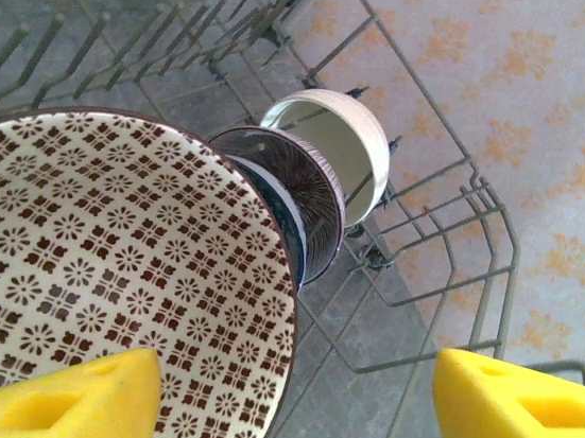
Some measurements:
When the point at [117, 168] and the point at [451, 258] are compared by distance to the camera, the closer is the point at [117, 168].
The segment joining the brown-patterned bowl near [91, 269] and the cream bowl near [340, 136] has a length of 0.20 metres.
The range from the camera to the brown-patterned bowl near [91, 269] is 0.15 metres.
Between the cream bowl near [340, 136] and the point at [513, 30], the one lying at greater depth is the point at [513, 30].
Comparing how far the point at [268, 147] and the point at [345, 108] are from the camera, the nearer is the point at [268, 147].
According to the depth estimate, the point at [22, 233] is 0.13 metres from the camera.
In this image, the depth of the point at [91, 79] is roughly 0.33 metres.
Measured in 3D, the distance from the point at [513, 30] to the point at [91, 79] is 0.42 metres.
